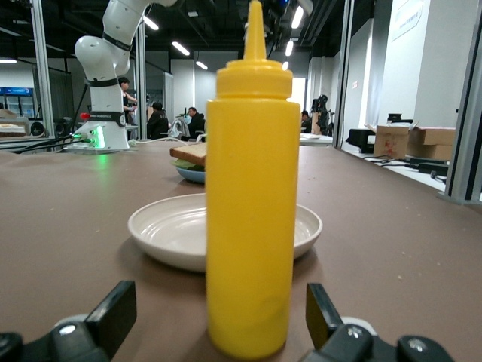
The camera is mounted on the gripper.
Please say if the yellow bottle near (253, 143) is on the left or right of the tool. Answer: right
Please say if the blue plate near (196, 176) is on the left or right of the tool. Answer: left
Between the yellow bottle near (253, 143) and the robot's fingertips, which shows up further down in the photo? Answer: the robot's fingertips
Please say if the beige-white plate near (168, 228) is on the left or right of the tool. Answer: left
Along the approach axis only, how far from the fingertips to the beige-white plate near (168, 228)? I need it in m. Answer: 0.155m
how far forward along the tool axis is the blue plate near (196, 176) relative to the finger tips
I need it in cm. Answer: 42.3cm
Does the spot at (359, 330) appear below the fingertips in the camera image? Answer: yes
